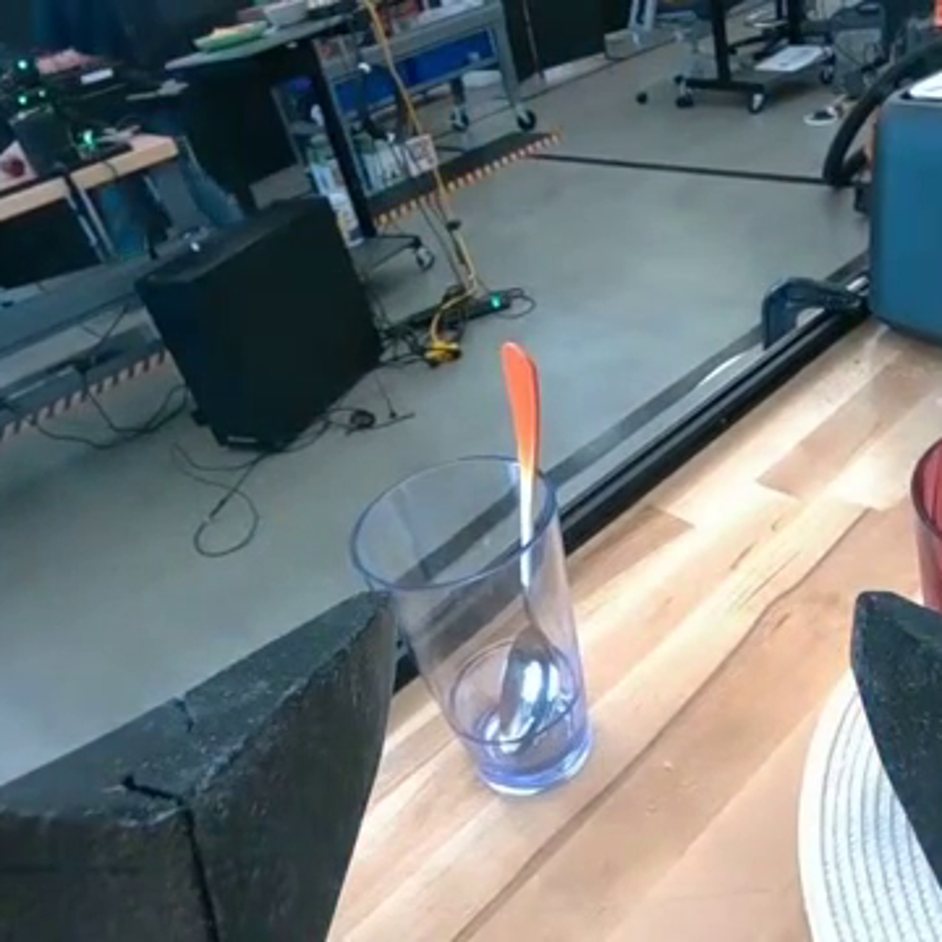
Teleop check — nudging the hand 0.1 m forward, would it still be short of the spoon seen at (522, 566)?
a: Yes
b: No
a: Yes
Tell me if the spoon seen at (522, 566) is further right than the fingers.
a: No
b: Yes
a: No
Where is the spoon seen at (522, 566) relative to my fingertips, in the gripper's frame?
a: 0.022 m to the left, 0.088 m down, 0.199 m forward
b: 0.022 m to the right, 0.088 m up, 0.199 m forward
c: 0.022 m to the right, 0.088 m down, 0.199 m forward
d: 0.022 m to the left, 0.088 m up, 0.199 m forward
a: 0.022 m to the left, 0.088 m down, 0.199 m forward
